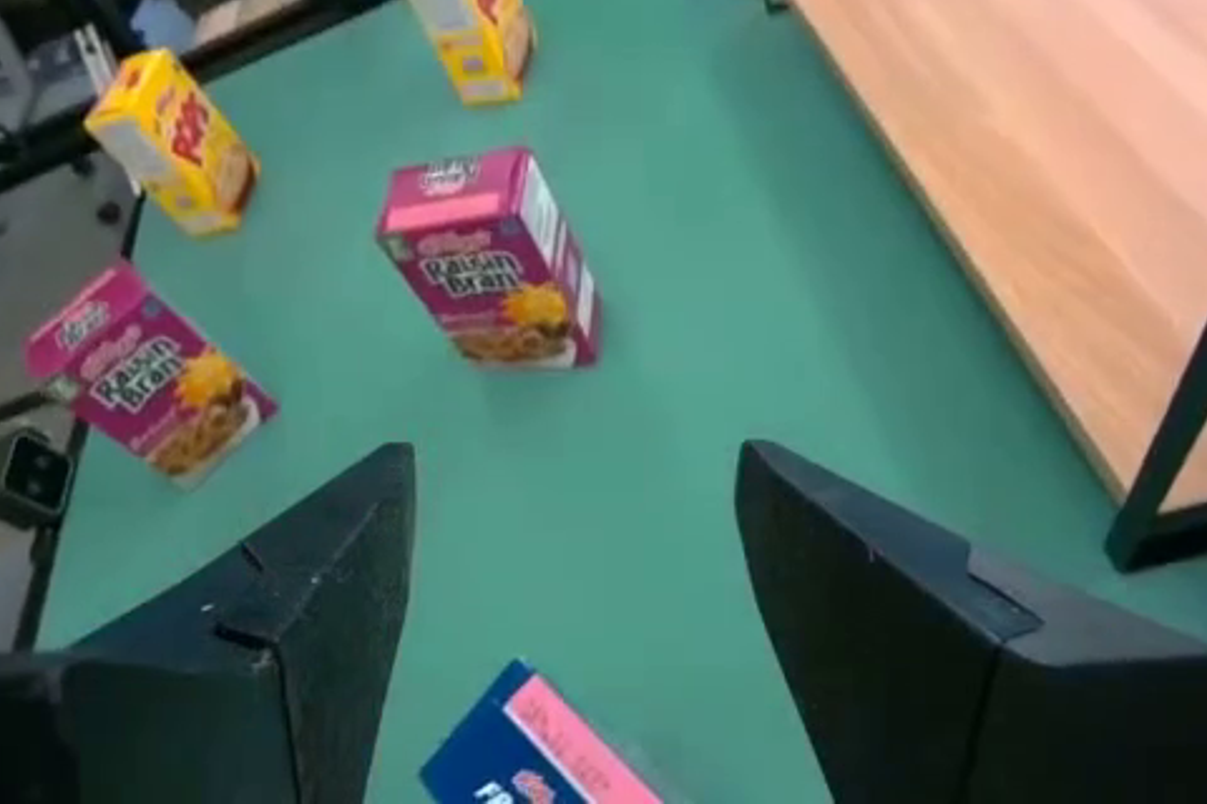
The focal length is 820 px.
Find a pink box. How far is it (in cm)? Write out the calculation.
Position in the image: (494, 257)
Edges: (424, 303), (569, 228)
Size in the image = √((569 − 424)² + (303 − 228)²) = 163 px
Actual size ≈ 7.9 cm
Depth = focal length × actual size ÷ size in the image = 820 × 7.9 ÷ 163 = 39.7 cm
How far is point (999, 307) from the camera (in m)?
0.31
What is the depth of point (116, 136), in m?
0.55
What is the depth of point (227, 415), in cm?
47.4
